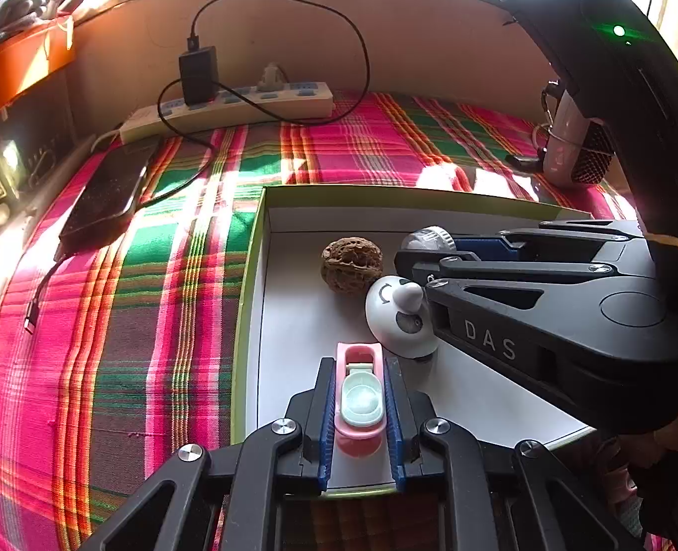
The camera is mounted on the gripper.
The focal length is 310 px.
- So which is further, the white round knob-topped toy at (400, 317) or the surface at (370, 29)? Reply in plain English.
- The surface at (370, 29) sits farther back.
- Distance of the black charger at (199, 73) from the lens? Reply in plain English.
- Depth: 26.2 cm.
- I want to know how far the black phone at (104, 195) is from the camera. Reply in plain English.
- Its depth is about 19.6 cm.
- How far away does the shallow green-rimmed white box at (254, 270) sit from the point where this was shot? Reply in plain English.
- 13.7 cm, roughly.
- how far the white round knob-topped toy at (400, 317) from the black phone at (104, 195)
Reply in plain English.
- Around 24.9 cm, point to point.
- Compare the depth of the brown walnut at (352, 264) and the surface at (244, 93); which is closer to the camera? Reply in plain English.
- The brown walnut at (352, 264).
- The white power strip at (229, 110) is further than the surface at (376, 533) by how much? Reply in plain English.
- Looks like 19.6 cm.
